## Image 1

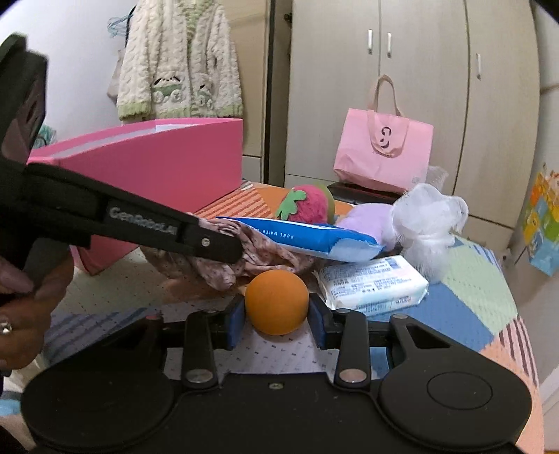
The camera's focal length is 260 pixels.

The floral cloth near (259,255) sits 0.18m from the camera.
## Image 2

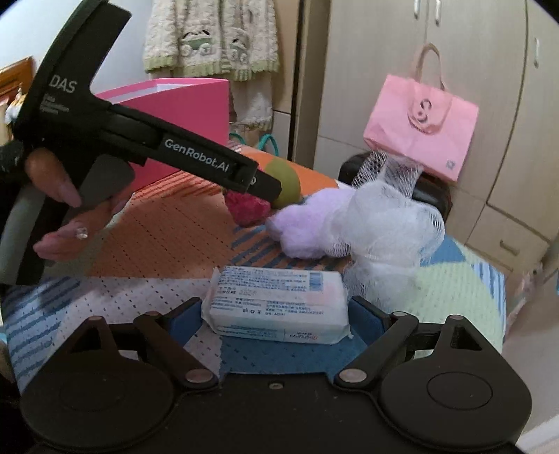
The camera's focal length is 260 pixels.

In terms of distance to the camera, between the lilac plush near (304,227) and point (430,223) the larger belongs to the lilac plush near (304,227).
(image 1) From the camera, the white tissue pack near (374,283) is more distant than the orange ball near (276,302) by 0.05m.
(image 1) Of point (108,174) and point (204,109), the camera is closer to point (108,174).
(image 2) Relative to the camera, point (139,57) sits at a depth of 1.05m.
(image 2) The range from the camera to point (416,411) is 0.04m.
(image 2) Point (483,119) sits 0.56m from the camera.
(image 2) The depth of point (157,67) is 0.69m.
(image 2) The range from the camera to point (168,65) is 0.71m.
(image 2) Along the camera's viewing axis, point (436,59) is 0.55m out.
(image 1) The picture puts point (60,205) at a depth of 0.06m.
